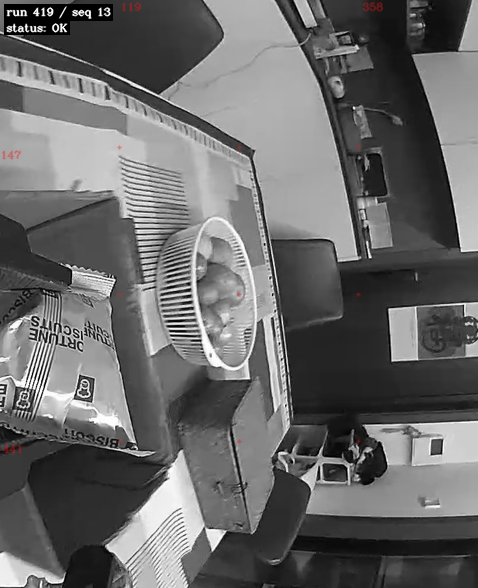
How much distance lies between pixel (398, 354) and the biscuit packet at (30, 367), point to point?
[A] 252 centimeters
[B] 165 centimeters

[A]

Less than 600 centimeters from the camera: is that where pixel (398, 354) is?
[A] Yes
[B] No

[A]

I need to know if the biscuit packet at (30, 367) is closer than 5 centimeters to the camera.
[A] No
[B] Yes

[A]

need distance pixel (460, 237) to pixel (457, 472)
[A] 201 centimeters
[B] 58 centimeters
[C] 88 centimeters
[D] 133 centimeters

[D]

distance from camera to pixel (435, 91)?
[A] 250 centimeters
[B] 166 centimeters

[B]

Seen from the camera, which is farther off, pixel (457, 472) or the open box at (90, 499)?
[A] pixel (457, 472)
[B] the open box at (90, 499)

[A]

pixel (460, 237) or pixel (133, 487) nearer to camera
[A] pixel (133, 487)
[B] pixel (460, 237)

[A]

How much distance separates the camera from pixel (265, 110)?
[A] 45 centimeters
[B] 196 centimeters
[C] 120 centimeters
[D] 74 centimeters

[B]

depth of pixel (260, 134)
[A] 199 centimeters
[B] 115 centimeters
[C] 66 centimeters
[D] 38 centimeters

[A]

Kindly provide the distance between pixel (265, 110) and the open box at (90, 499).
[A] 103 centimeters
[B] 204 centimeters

[B]

